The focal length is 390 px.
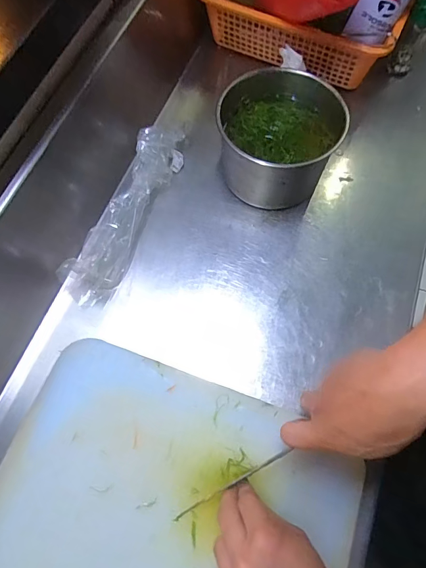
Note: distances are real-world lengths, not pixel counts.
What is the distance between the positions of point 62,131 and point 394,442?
495 millimetres

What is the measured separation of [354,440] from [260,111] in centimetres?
41.2

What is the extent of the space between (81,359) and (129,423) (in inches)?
3.41

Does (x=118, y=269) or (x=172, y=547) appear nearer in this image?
(x=172, y=547)

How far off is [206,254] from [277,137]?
17.7cm

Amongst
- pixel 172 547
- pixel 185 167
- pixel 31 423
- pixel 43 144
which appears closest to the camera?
pixel 172 547

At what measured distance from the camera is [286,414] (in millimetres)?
413

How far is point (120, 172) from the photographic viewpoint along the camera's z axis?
1.748 ft

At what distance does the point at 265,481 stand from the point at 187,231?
31.4 cm

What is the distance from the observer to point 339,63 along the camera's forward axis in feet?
1.851

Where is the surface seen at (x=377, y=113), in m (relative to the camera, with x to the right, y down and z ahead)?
(0.258, -0.267, 0.609)

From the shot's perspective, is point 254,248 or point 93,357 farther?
point 254,248

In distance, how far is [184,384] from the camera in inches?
16.43

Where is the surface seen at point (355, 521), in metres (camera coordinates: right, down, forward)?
(0.137, 0.228, 0.373)

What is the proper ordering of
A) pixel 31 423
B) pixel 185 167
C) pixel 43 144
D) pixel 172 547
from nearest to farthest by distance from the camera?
pixel 172 547, pixel 31 423, pixel 43 144, pixel 185 167

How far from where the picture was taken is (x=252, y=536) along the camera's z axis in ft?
0.943

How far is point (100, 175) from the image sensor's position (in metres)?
0.525

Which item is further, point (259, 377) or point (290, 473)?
point (259, 377)

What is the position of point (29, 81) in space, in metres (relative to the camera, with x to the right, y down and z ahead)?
(-0.430, -0.477, 0.915)

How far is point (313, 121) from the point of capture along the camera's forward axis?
0.510 m

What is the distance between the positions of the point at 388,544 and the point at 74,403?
1.153ft

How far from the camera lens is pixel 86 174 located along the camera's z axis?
51.8cm

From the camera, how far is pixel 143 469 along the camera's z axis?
1.275ft
